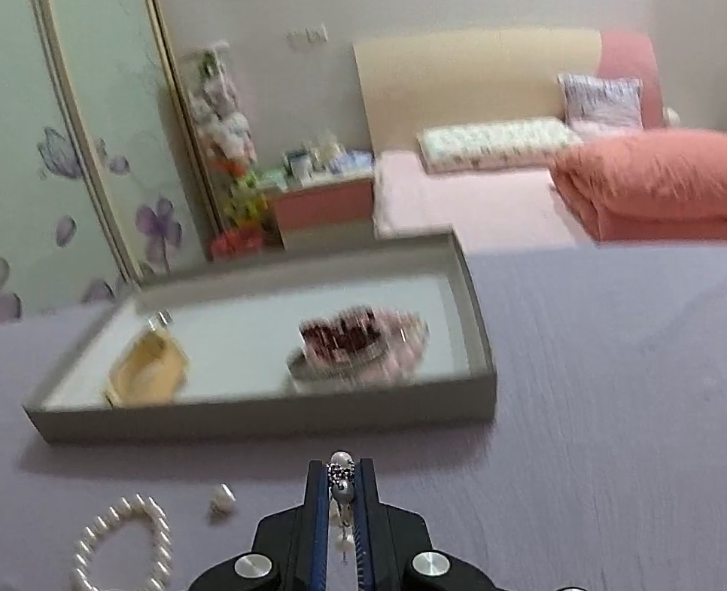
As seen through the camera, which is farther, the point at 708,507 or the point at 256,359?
the point at 256,359

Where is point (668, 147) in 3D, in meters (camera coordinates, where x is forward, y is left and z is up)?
(1.002, -0.809, 0.420)

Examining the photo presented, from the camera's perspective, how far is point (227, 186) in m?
2.18

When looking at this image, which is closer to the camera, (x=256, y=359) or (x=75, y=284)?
(x=256, y=359)

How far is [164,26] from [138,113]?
0.61 m

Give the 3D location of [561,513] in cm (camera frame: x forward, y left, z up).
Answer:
(18.3, -9.3, -9.7)

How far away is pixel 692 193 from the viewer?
918mm

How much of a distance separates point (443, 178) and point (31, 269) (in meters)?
1.44

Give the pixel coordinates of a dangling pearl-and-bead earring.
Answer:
[340,491]

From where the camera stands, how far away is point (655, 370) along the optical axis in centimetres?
25.1

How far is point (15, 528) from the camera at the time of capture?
8.33 inches

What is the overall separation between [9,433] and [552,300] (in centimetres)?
46.8

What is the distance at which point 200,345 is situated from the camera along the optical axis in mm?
370

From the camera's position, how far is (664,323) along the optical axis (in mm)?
291

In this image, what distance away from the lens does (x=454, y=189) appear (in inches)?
62.40

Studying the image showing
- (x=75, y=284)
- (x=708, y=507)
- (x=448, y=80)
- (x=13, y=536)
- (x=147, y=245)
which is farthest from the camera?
(x=448, y=80)

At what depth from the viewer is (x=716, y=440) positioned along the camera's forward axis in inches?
7.57

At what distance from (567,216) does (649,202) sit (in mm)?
325
